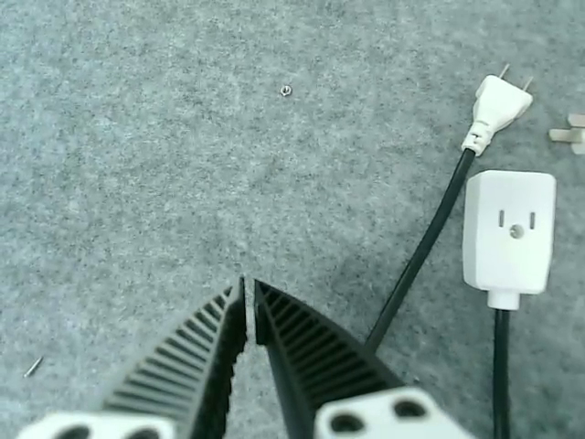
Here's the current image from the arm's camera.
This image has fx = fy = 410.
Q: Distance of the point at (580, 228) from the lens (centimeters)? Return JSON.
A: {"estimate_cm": 18.7}
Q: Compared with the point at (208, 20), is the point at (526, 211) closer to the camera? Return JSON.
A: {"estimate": true}
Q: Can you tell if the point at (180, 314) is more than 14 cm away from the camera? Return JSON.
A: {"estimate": true}
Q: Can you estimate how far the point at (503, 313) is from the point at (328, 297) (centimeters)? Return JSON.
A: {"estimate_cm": 7.4}
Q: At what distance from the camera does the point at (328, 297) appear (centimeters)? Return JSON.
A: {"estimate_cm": 18.4}
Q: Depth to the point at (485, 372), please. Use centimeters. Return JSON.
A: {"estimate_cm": 17.4}
